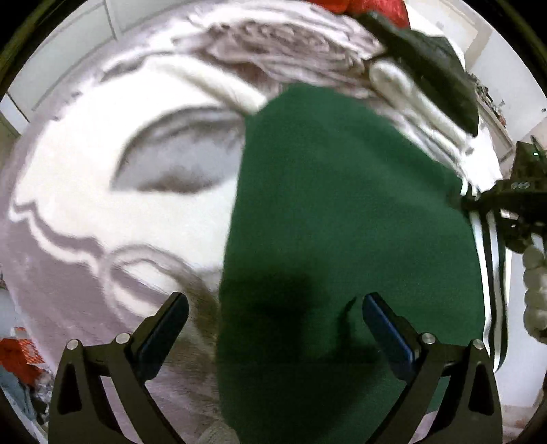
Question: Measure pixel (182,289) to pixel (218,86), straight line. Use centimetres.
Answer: 27.1 centimetres

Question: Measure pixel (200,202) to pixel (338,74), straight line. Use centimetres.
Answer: 35.4 centimetres

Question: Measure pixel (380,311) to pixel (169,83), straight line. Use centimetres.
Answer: 37.3 centimetres

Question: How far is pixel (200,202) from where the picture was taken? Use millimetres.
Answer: 198 millimetres

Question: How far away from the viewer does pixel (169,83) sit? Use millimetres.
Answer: 236 millimetres

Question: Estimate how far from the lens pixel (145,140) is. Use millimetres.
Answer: 206 millimetres

